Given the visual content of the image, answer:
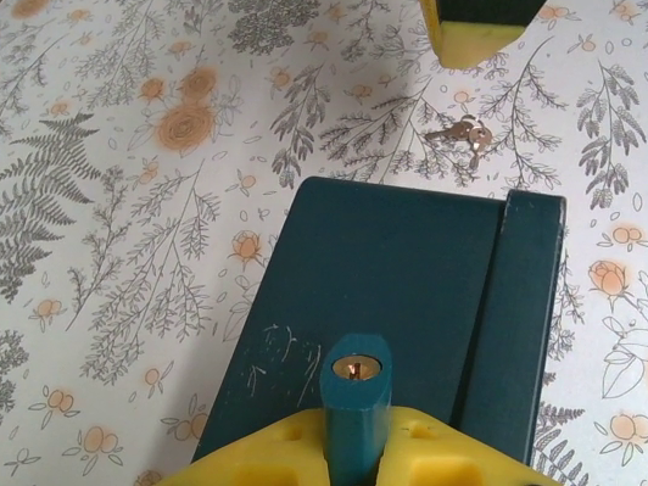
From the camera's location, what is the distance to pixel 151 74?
39.1cm

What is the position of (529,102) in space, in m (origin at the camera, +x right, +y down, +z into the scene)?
(0.130, -0.088, 0.301)

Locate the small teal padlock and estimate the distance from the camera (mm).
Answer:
(358, 390), 68 mm

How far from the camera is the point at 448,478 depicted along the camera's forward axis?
0.069 meters

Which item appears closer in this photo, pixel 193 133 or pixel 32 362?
pixel 32 362

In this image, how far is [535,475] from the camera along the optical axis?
2.52 inches

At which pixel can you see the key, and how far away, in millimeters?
[465,133], 299 millimeters

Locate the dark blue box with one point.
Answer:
(400, 273)

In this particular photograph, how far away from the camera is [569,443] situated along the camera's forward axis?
20.6 centimetres

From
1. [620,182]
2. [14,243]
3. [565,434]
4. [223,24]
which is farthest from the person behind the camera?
[223,24]

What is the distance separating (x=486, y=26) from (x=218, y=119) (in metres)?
0.215

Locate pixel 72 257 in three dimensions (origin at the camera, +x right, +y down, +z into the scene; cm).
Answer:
(-16.6, 1.0, 31.7)

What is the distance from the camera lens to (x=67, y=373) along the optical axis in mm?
276

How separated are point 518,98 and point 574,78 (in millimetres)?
38

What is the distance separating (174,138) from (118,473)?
0.729ft

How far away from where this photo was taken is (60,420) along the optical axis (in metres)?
0.263

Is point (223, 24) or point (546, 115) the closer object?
point (546, 115)

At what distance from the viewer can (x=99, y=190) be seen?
341 mm

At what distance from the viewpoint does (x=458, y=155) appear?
0.293 m

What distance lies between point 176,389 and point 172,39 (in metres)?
0.295
